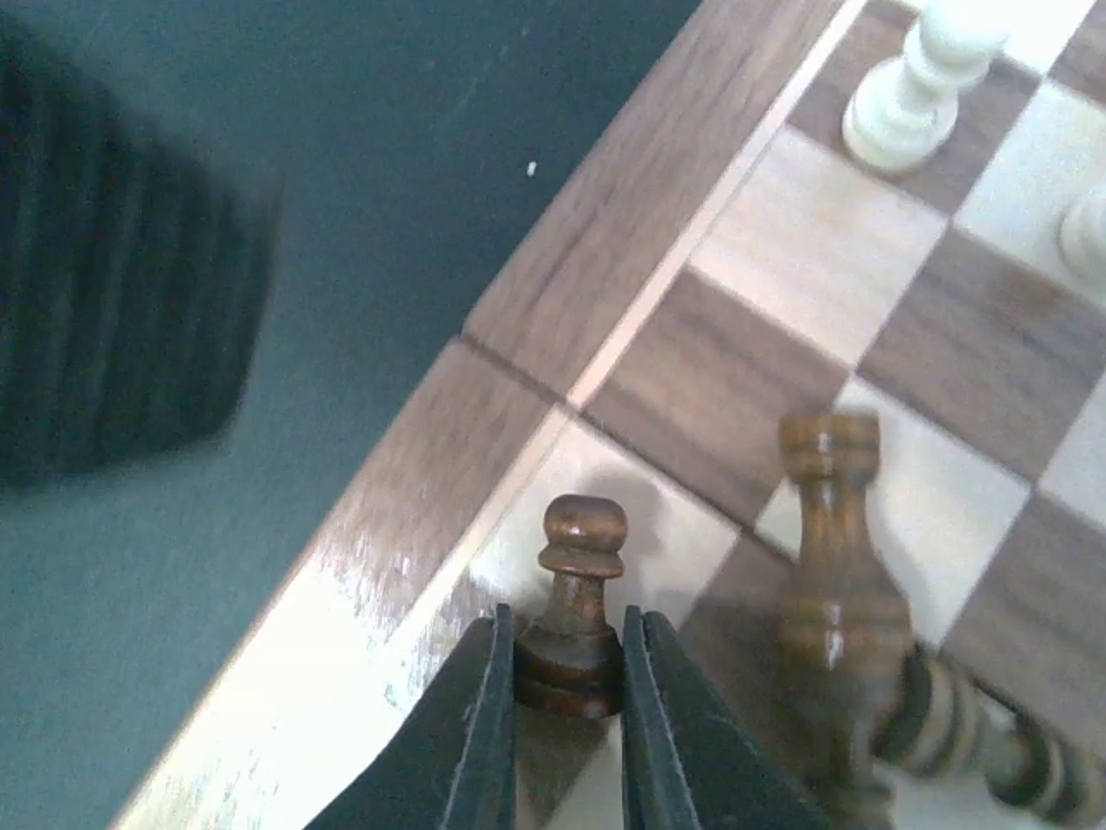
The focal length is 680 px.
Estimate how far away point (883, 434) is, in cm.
10.1
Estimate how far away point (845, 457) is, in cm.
8.8
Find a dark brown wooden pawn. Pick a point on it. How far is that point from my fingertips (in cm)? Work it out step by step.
Where the fingertips would meet: at (565, 652), depth ~ 9.6 cm
Dark brown wooden pawn: at (571, 652), depth ~ 8.7 cm
Forward = object depth - fingertip depth = 8.7 - 9.6 = -0.9 cm
Right of the fingertips ~ 0.0 cm
Down from the fingertips ~ -0.3 cm
Straight-line distance = sqrt(forward**2 + right**2 + down**2) = sqrt((-0.9)**2 + 0.0**2 + (-0.3)**2) = 0.9 cm
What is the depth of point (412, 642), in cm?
10.2
